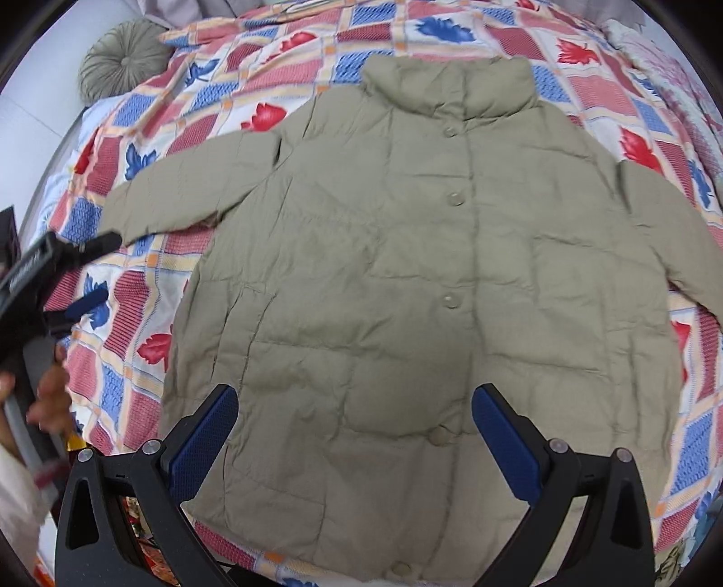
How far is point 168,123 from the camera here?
0.383 m

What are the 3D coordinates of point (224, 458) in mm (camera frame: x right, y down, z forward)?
(-123, 142, 216)

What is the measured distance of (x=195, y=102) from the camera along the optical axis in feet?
1.217

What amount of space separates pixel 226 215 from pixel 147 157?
1.169 ft

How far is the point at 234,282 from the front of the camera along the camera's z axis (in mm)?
257

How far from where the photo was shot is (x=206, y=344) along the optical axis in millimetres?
244

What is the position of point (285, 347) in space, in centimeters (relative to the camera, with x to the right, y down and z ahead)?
(-5.7, 3.2, 22.6)

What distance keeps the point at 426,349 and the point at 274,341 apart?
12.5 centimetres

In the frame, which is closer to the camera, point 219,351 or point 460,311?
point 460,311

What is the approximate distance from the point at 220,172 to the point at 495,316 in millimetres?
351

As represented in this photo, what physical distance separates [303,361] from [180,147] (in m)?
0.445

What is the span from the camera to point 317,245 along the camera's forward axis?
0.247 metres

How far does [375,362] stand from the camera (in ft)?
0.659

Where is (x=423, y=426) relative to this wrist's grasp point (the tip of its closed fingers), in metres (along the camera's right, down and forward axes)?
(0.049, 0.049, 0.055)

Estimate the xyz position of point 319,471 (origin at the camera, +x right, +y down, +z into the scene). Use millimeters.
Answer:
(-27, 128, 191)

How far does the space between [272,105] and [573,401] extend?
52.9 cm

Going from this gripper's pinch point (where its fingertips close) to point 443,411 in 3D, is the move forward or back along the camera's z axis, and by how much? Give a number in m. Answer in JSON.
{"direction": "forward", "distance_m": 0.057}

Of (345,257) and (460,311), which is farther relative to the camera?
(345,257)

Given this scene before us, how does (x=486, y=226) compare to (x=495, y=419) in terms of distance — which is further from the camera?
(x=486, y=226)

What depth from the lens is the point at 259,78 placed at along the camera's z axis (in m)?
0.352

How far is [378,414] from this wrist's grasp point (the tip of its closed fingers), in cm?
7.6

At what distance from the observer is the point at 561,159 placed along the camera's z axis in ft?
0.701

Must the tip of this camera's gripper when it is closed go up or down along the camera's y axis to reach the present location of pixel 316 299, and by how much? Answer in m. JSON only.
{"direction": "up", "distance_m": 0.044}

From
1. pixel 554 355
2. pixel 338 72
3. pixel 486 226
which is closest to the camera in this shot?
pixel 554 355

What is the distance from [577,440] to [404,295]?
195mm

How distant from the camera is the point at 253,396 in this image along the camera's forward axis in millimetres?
226

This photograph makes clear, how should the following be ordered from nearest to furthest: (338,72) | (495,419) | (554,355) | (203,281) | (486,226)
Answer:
(495,419), (554,355), (486,226), (203,281), (338,72)
